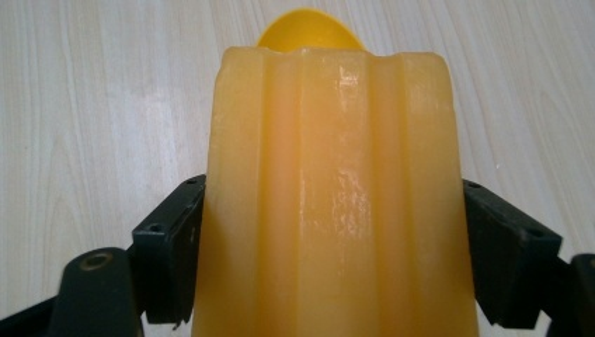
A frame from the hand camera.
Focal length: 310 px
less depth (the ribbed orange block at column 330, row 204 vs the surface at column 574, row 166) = The ribbed orange block at column 330, row 204.
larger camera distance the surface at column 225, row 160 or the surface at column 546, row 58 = The surface at column 546, row 58.
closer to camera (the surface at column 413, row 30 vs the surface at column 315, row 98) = The surface at column 315, row 98.
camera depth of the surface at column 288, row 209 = 3.0 inches.
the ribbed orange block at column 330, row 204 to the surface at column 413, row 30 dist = 8.4 inches.
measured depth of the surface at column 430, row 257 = 2.9 inches.
